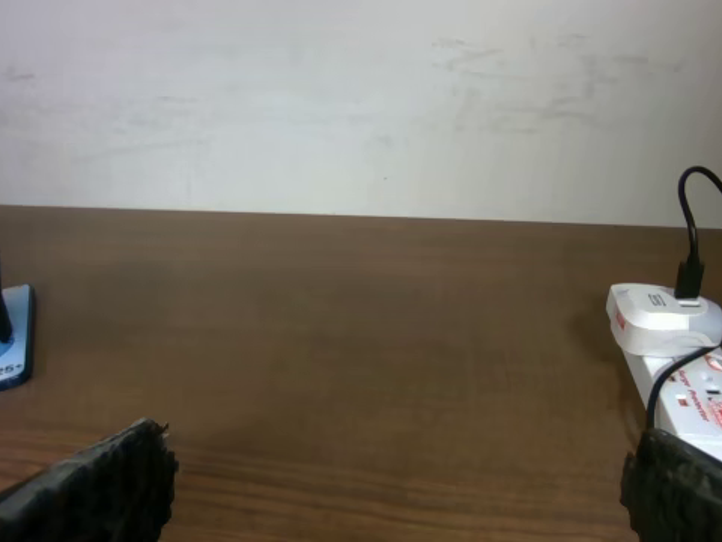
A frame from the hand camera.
depth to the spot at pixel (x=450, y=47) ... 51.8 cm
depth to the spot at pixel (x=662, y=63) ... 48.1 cm
depth to the spot at pixel (x=146, y=404) ... 35.9 cm
depth to the spot at pixel (x=671, y=128) ... 50.8 cm
depth to the spot at pixel (x=298, y=353) ... 39.8 cm
depth to the spot at pixel (x=160, y=134) ... 63.7 cm
